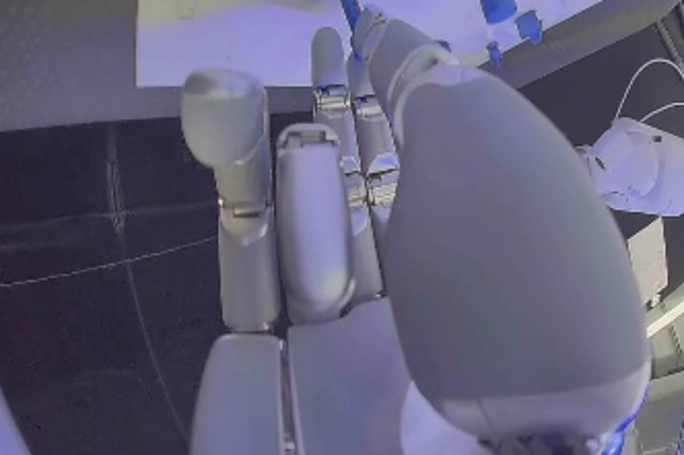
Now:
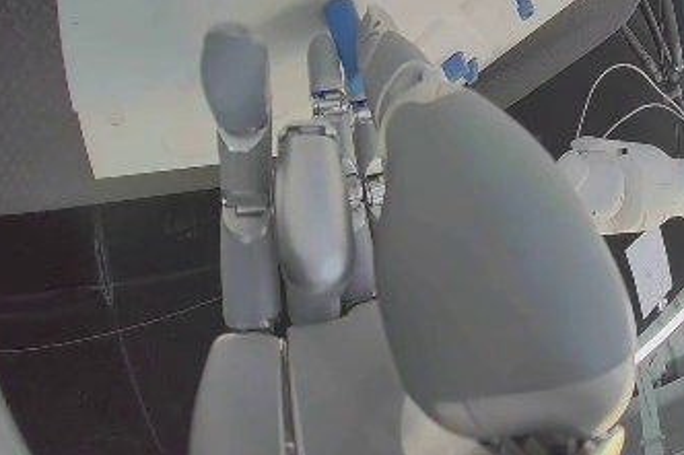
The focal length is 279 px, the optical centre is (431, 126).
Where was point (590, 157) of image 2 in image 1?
[629, 136]
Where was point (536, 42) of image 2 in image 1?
[590, 17]
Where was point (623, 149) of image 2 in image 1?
[657, 136]
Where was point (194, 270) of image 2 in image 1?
[210, 200]
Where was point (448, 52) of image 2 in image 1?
[527, 6]
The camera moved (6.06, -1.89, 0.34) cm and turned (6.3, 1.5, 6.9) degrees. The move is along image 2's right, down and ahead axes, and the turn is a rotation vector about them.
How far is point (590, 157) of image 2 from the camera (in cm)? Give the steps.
Match in image 1: (629, 136)
Lens distortion: too large to triangulate
Estimated depth: about 31.9 cm
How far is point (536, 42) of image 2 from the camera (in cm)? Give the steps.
Match in image 1: (590, 17)
Lens distortion: too large to triangulate
Estimated depth: about 39.0 cm
